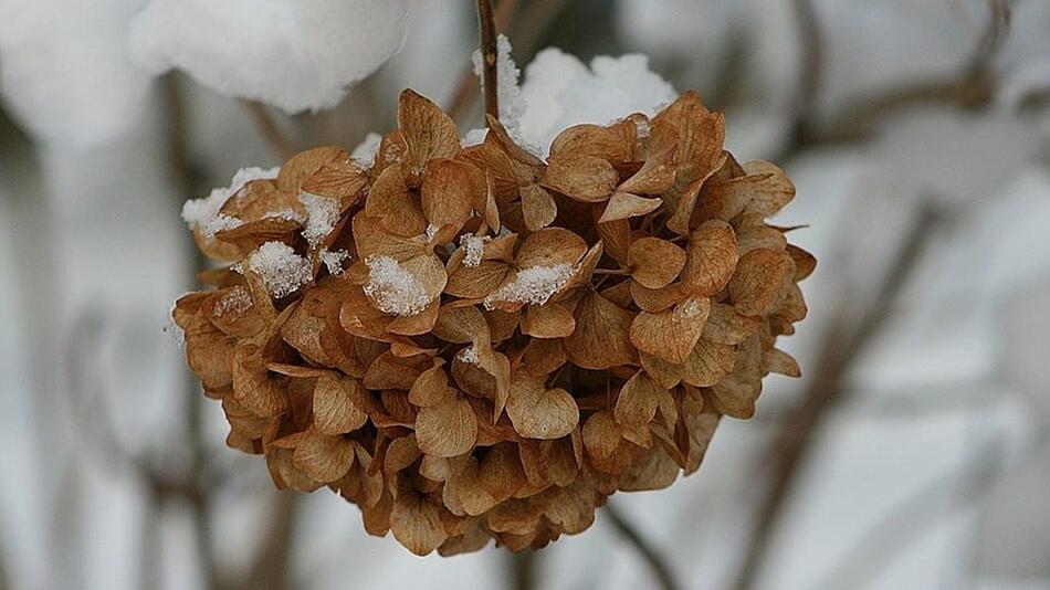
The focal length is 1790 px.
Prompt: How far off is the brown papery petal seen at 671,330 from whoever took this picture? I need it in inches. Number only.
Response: 14.3

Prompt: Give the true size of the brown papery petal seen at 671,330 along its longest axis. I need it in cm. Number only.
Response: 1.7

